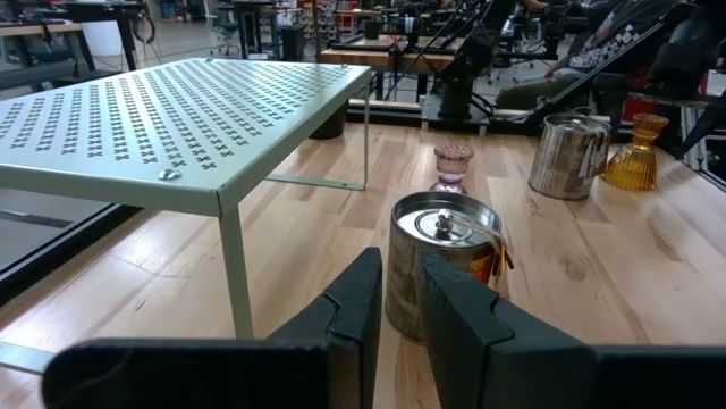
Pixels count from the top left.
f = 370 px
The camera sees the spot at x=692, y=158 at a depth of 60 centimetres.
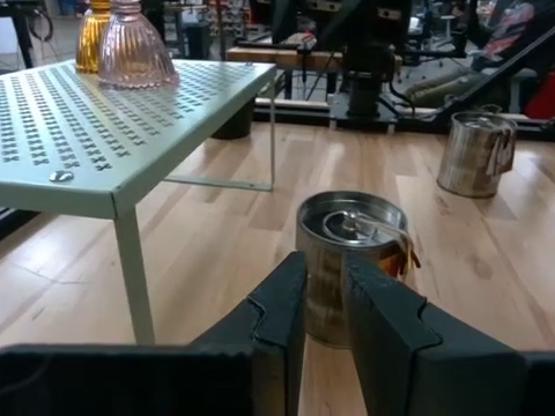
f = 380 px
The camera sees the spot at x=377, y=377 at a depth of 7 centimetres.
